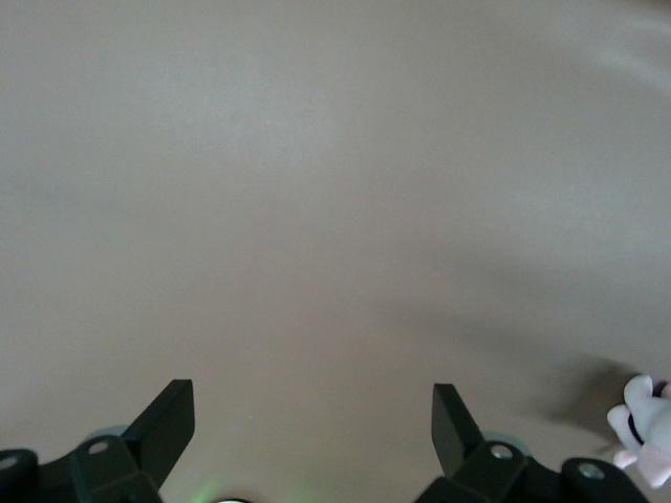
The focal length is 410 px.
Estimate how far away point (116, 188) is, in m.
0.614
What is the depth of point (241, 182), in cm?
59.6
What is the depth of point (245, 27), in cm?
55.7
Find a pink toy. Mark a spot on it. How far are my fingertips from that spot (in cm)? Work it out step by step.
Where the fingertips would meet: at (312, 409), depth ≈ 16.4 cm
Pink toy: at (642, 421), depth ≈ 56.4 cm
Forward = object depth - fingertip depth = 56.4 - 16.4 = 40.0 cm
Right of the fingertips ≈ 43.5 cm
Down from the fingertips ≈ 17.0 cm
Straight-line distance = √(forward² + right² + down²) = √(40.0² + 43.5² + 17.0²) = 61.5 cm
